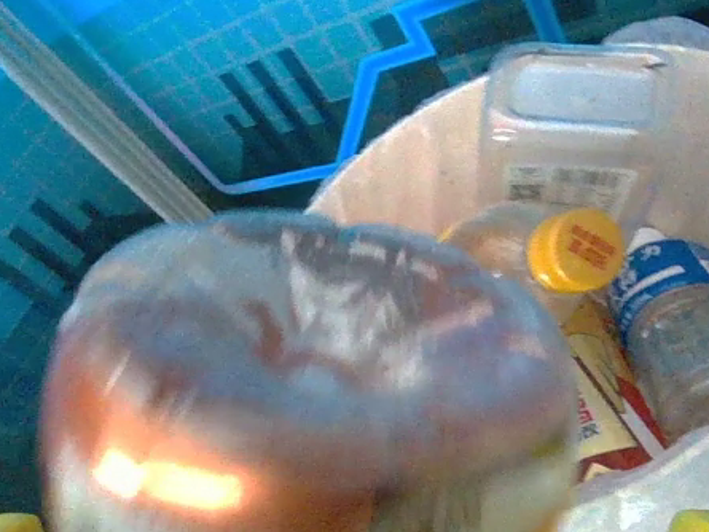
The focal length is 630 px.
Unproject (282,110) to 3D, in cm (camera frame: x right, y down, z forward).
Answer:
(-7.5, -16.1, 66.1)

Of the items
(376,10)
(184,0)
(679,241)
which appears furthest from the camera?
(184,0)

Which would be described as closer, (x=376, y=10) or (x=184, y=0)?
(x=376, y=10)

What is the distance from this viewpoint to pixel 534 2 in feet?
1.526

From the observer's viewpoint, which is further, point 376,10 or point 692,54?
point 376,10

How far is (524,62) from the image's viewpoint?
11.62 inches

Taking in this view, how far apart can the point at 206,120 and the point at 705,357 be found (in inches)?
23.31

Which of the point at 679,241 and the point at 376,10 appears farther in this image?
the point at 376,10

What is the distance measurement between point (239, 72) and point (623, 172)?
45.2 cm

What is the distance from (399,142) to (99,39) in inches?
17.97

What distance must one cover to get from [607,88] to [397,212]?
0.151 metres

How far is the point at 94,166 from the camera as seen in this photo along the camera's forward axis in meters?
0.792

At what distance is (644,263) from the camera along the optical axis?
0.339 meters

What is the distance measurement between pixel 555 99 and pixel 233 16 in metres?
0.395

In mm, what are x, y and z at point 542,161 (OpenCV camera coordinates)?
(87, -48, 295)

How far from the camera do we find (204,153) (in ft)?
2.562

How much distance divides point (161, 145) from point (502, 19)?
18.78 inches

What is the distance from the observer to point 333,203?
380mm

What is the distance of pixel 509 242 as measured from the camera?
0.259m

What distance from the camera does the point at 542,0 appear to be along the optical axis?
1.519 feet

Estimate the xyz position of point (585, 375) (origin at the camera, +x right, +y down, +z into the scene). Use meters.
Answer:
(0.107, 0.051, 0.288)

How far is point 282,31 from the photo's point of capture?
0.577 m

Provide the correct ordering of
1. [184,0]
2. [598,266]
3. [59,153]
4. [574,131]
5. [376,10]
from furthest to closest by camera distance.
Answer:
1. [59,153]
2. [184,0]
3. [376,10]
4. [574,131]
5. [598,266]
